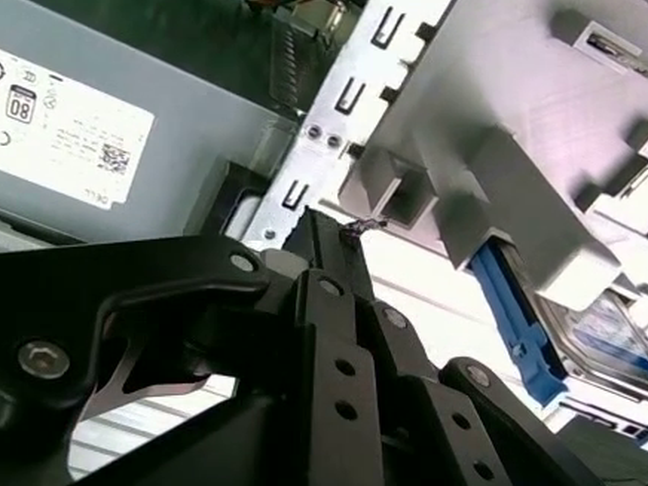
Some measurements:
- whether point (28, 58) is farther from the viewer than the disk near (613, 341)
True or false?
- False
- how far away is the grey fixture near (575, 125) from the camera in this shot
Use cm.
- 37.4 cm
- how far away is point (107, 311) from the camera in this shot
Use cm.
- 8.4 cm
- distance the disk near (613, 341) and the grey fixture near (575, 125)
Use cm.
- 13.2 cm
